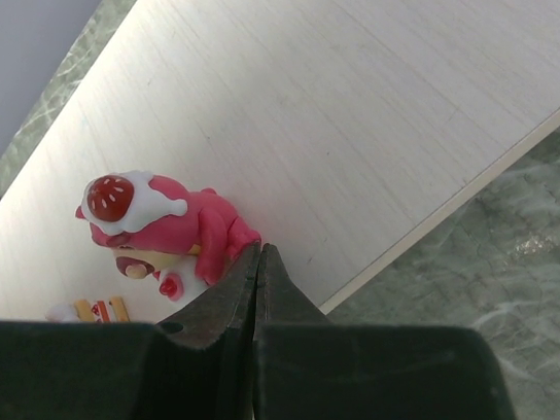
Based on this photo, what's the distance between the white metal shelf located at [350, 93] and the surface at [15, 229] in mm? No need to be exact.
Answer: About 238 millimetres.
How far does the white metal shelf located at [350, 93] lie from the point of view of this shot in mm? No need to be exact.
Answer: About 146 millimetres.
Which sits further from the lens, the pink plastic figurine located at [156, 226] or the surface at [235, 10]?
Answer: The surface at [235, 10].
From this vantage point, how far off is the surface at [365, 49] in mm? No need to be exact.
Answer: About 145 millimetres.
